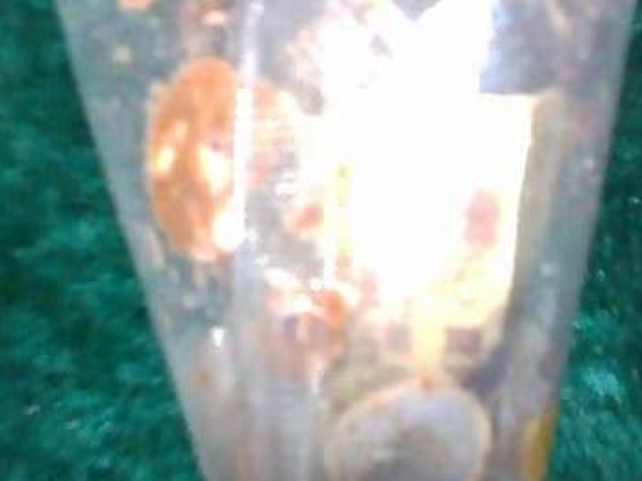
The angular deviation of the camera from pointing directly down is 19 deg.
